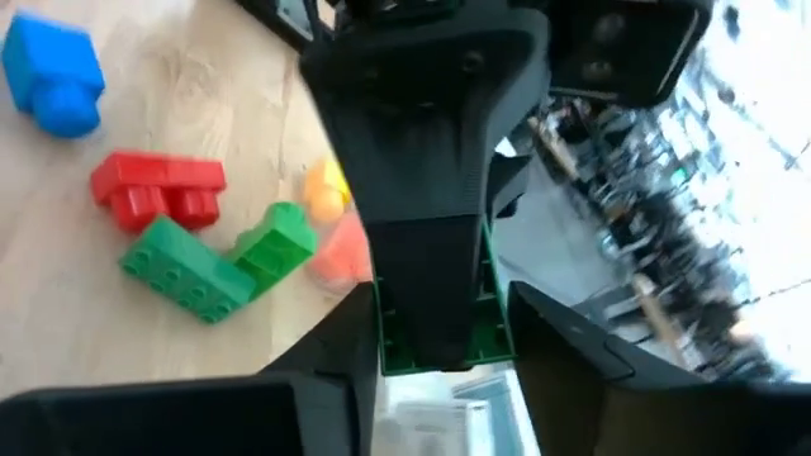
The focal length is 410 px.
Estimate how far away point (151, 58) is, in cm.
30.1
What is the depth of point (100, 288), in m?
0.21
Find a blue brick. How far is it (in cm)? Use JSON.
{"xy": [55, 76], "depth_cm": 20.6}
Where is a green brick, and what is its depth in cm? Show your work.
Position in the image: (170, 260)
Endpoints: (138, 238), (236, 308)
Span in the image = √((236 - 138)² + (308 - 238)²) = 120 px
Actual span ≈ 6.2 cm
Distance from the camera = focal length · actual span / span in the image = 410 · 6.2 / 120 = 21.2 cm
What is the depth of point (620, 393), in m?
0.06
